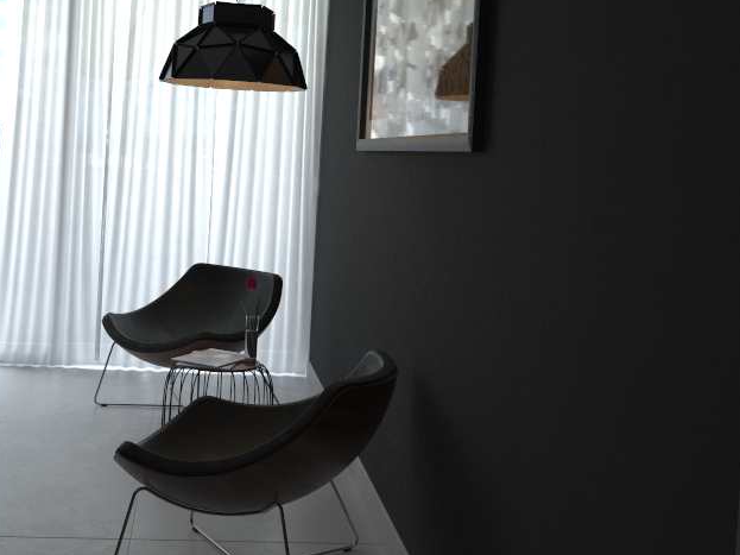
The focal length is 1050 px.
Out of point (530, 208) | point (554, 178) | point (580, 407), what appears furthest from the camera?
point (530, 208)

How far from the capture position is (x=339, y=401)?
2878 millimetres

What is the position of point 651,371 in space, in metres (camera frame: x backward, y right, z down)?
(-1.65, 0.43, 0.14)

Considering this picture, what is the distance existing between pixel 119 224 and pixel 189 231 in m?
0.40

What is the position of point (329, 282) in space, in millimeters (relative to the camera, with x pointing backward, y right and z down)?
(-5476, -211, 23)

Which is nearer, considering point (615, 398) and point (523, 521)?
point (615, 398)

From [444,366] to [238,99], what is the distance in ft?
11.3

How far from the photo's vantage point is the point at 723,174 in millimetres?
1438

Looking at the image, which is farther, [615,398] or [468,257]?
[468,257]

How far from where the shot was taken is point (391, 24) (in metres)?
3.94

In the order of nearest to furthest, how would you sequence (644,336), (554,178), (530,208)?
(644,336) → (554,178) → (530,208)

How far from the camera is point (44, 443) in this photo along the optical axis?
4.52 metres

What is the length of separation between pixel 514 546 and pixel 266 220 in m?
4.07

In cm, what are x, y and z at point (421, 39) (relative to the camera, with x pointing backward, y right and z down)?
(-339, 17, -78)

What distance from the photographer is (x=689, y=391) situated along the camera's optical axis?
1.53 meters

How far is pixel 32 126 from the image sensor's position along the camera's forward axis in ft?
19.3

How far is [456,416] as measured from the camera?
9.20 feet

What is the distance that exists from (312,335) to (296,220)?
673 mm

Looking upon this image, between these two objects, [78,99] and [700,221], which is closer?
[700,221]

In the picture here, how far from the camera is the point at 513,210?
2.37m

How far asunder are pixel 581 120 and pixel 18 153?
15.0 feet

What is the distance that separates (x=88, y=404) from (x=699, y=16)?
4.28m

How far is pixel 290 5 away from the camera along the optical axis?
603 centimetres
